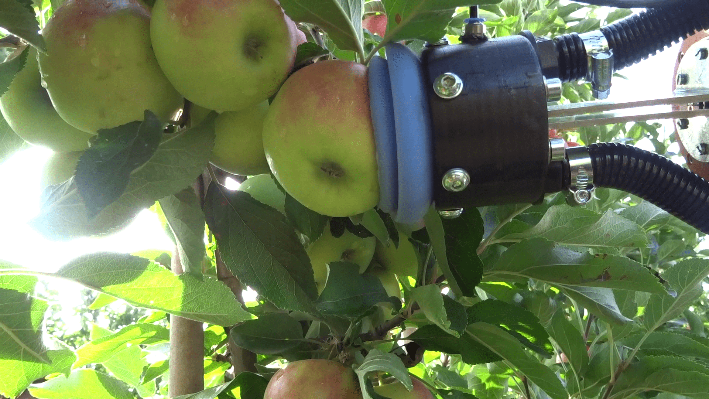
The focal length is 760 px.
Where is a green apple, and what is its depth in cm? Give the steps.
Pixel: (324, 139)
Endpoints: (315, 62), (334, 216)
Apparent span = √((334 − 315)² + (216 − 62)²) = 155 px
True span ≈ 7.1 cm
Depth = focal length × true span ÷ apparent span = 760 × 7.1 ÷ 155 = 34.8 cm
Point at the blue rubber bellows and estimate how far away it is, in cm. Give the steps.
Pixel: (401, 134)
Endpoints: (394, 43), (410, 224)
Apparent span = √((410 − 394)² + (224 − 43)²) = 182 px
True span ≈ 7.9 cm
Depth = focal length × true span ÷ apparent span = 760 × 7.9 ÷ 182 = 33.0 cm
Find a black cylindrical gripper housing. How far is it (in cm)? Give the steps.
Pixel: (489, 122)
Endpoints: (483, 40), (496, 204)
Apparent span = √((496 − 483)² + (204 − 40)²) = 165 px
True span ≈ 7.2 cm
Depth = focal length × true span ÷ apparent span = 760 × 7.2 ÷ 165 = 33.2 cm
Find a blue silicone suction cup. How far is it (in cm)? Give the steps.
Pixel: (383, 133)
Endpoints: (378, 57), (390, 211)
Apparent span = √((390 − 378)² + (211 − 57)²) = 154 px
True span ≈ 6.9 cm
Depth = focal length × true span ÷ apparent span = 760 × 6.9 ÷ 154 = 34.1 cm
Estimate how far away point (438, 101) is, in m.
0.330
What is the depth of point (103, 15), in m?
0.356
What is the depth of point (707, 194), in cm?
42.3
